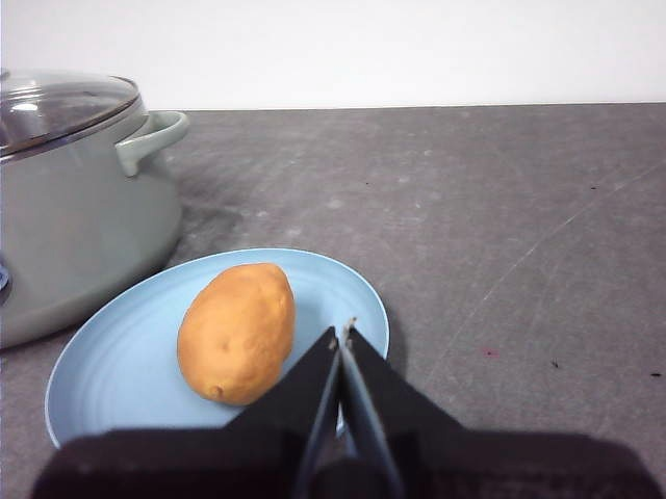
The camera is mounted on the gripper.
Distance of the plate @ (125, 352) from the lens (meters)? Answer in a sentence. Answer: It's 0.308 m away.
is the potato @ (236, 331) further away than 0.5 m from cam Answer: No.
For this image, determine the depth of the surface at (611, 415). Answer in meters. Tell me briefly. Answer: Looks like 0.247 m.
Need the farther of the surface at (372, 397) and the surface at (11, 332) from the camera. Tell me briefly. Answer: The surface at (11, 332), by depth.
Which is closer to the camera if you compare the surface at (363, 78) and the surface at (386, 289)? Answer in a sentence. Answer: That would be the surface at (386, 289).
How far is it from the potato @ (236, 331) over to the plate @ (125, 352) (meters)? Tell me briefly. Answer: approx 0.109 m
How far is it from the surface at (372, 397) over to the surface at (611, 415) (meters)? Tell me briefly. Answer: Around 0.216 m.
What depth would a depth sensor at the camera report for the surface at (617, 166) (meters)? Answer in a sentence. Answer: Its depth is about 0.492 m.
